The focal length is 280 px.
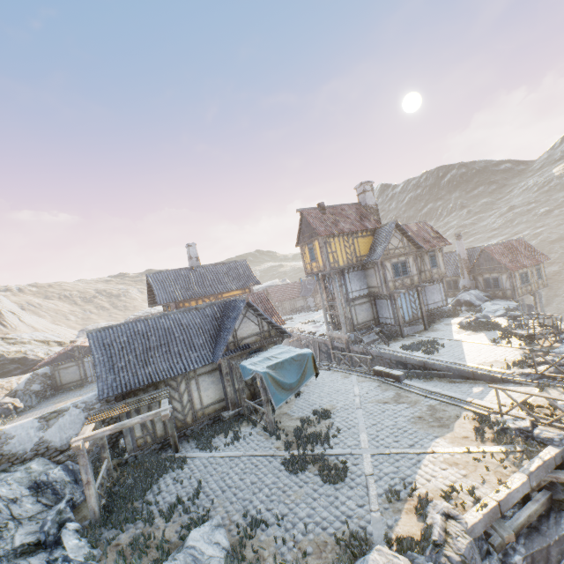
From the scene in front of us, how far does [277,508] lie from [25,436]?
41.0 ft

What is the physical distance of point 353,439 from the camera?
1158 centimetres

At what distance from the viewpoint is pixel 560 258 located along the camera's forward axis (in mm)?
53031

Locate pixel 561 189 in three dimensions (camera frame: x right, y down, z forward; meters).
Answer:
(77.58, -25.78, 78.19)

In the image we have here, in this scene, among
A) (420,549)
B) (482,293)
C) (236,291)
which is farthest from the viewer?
(482,293)

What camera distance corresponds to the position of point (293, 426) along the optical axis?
13086 mm

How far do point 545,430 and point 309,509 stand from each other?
8.37 metres

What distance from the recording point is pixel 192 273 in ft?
89.6

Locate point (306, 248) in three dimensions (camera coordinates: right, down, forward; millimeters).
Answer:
(2292, -3126, 26672)

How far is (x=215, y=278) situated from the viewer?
2786 centimetres

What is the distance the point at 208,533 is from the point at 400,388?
436 inches

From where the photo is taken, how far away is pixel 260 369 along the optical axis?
13062 millimetres

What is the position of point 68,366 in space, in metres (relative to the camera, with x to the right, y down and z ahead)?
(-23.29, 9.17, 30.73)

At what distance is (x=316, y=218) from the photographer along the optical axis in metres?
25.5

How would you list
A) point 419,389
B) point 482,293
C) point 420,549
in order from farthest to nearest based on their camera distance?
point 482,293
point 419,389
point 420,549

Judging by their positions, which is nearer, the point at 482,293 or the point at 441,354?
the point at 441,354

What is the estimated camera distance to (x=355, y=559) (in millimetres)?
6848

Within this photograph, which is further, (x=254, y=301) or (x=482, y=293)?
(x=482, y=293)

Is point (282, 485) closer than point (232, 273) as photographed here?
Yes

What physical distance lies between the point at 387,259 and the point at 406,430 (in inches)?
621

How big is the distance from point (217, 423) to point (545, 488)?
44.5ft

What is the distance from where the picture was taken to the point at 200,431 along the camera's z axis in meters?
14.9

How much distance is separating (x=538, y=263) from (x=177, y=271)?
38.4m
